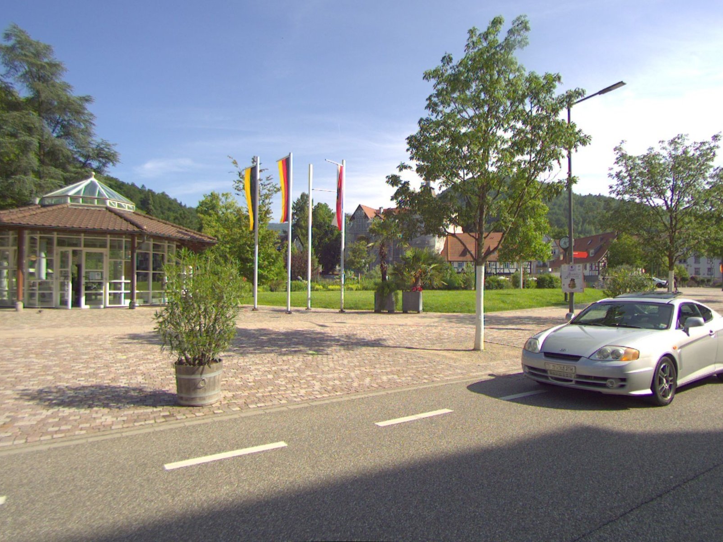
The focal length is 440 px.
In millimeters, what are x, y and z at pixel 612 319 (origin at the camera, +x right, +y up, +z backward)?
(3842, -717, -6937)

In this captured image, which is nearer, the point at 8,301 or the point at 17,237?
the point at 17,237

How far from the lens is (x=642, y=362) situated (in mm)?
5724

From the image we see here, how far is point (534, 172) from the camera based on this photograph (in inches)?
370

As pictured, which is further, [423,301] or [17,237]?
[423,301]

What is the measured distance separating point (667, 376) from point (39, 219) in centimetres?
2070

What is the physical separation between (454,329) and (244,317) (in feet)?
23.1

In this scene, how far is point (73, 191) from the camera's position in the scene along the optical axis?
21.2m

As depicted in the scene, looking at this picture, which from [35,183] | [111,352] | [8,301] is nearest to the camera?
[111,352]

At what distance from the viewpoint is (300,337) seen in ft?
36.0

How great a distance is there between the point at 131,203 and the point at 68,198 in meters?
2.95

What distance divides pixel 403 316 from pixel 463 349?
6287mm

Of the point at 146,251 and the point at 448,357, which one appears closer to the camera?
the point at 448,357

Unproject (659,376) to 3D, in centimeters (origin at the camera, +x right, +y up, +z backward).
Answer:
(379, -130, -577)

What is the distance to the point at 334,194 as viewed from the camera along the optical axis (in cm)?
2155

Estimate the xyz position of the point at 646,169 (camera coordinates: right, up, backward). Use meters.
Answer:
(9.75, 3.35, -15.53)

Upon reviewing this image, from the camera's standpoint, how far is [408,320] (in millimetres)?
15018

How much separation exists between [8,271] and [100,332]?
12.5 m

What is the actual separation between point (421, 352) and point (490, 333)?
3967mm

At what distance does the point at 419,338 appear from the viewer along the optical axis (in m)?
11.4

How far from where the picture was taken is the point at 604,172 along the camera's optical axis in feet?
58.5

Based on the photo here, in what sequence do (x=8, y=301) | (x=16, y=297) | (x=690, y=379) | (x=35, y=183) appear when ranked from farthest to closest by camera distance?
1. (x=35, y=183)
2. (x=8, y=301)
3. (x=16, y=297)
4. (x=690, y=379)

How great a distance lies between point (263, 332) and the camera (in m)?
11.6
